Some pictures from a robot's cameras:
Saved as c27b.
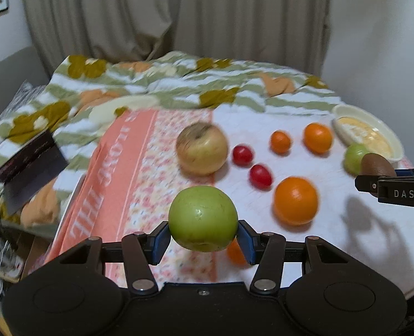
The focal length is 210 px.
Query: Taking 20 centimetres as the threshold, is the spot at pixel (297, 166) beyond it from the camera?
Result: yes
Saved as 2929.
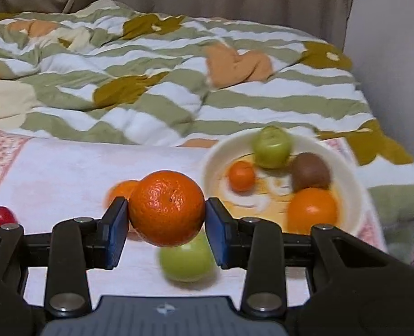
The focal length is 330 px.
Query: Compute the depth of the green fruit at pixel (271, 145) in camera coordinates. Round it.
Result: about 40 centimetres
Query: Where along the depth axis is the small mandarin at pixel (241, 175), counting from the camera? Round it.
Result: about 38 centimetres
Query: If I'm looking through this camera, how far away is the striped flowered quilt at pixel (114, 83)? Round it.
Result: about 85 centimetres
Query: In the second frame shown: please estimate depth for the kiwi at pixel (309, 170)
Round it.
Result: about 38 centimetres
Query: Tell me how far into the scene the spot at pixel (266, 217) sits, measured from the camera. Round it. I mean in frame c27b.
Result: about 24 centimetres
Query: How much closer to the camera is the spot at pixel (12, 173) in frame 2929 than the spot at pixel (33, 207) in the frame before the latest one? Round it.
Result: 8 centimetres
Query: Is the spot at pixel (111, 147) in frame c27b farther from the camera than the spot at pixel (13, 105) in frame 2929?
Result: no
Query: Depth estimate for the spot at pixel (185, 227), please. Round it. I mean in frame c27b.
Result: about 12 centimetres
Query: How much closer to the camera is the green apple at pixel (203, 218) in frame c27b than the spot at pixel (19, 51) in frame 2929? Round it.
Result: 82 centimetres
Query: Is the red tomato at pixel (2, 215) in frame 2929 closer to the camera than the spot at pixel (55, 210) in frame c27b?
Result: yes
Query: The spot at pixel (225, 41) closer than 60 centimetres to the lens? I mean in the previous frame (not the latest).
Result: no
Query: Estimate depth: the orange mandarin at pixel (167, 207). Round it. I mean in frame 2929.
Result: about 13 centimetres
